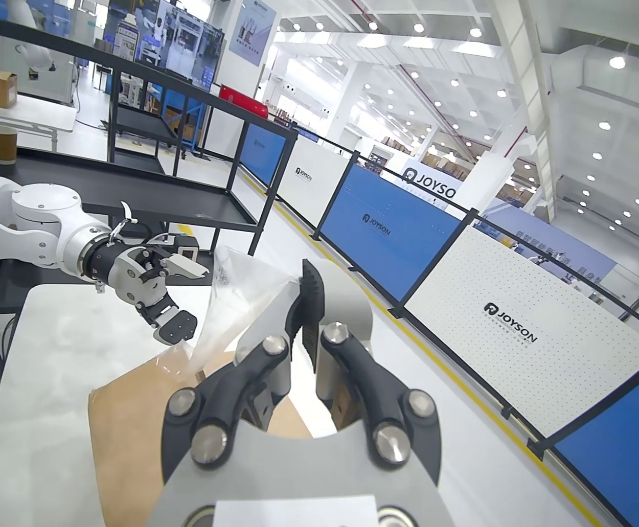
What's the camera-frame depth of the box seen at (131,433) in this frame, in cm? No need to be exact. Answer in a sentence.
The box seen at (131,433) sits 26 cm from the camera.
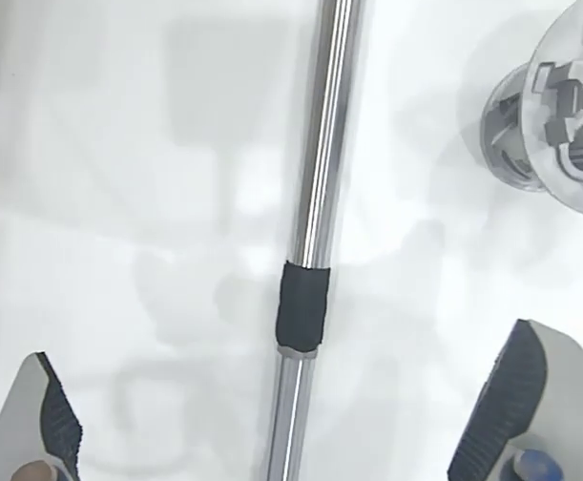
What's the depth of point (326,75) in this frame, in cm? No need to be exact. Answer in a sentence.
Point (326,75) sits 17 cm from the camera.
